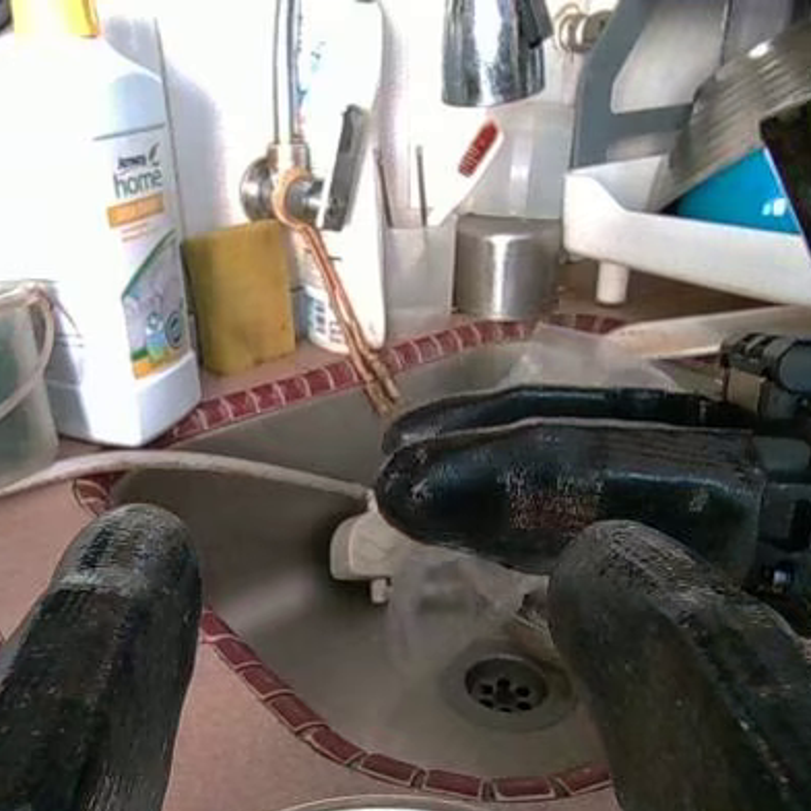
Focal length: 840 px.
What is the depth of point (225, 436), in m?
0.514
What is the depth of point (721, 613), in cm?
7.6
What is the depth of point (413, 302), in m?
0.605
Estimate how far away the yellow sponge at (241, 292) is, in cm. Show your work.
Actual size ≈ 8.9 cm
Opposite edges: (231, 228), (253, 363)
Size in the image = sqrt((253 - 231)^2 + (363 - 228)^2) = 137 px
Depth = focal length * actual size / size in the image = 840 * 8.9 / 137 = 54.6 cm
